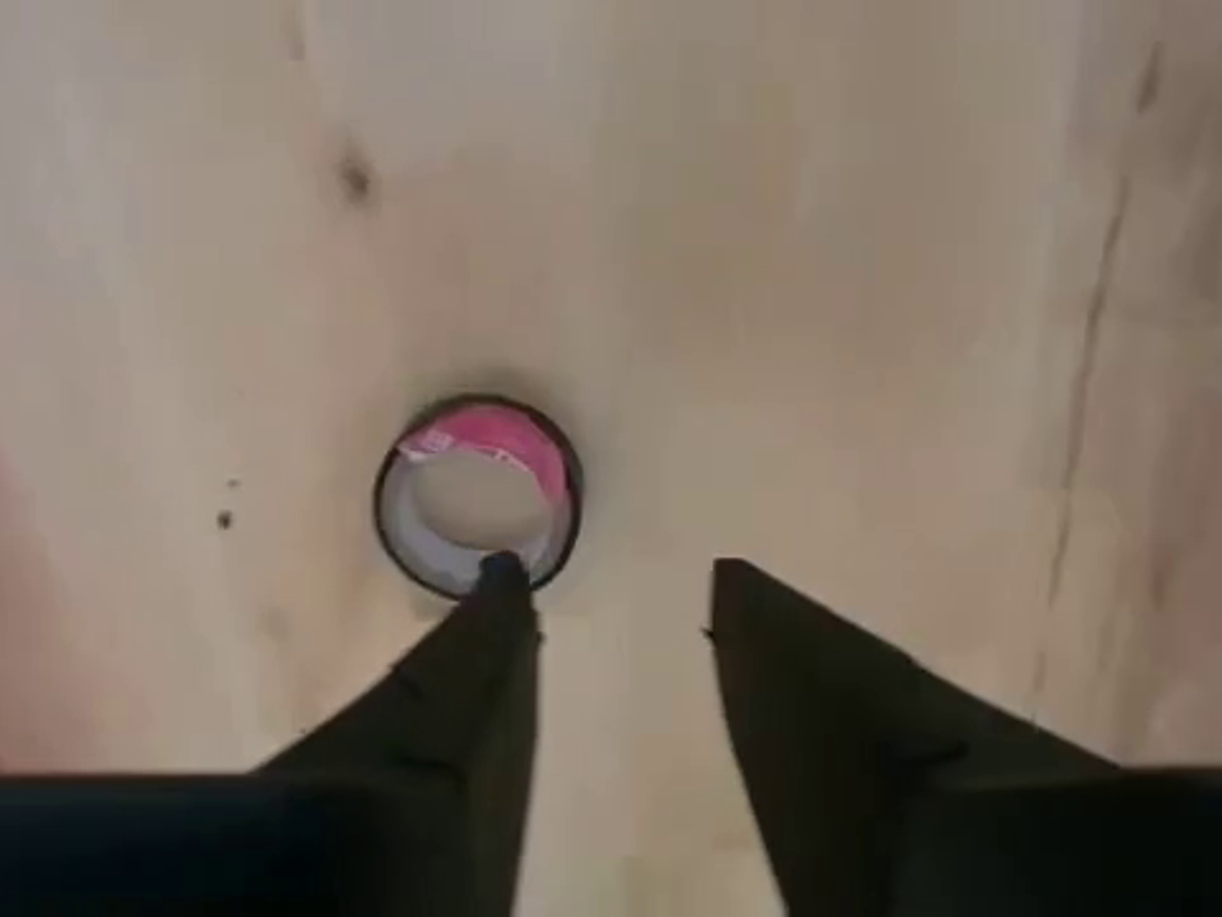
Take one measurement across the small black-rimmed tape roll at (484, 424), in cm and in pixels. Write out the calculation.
Real size: about 4.5 cm
Opposite edges: (375, 495), (581, 495)
Size in the image = 581 - 375 = 206 px
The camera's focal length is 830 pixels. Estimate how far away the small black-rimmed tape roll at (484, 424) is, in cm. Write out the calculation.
Distance from the camera = focal length * real size / size in the image = 830 * 4.5 / 206 = 18.1 cm
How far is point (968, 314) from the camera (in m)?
0.160
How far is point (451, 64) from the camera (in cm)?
14.9
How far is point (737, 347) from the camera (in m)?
0.166
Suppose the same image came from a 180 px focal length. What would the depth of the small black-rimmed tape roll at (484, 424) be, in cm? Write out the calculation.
Distance from the camera = focal length * real size / size in the image = 180 * 4.5 / 206 = 3.9 cm
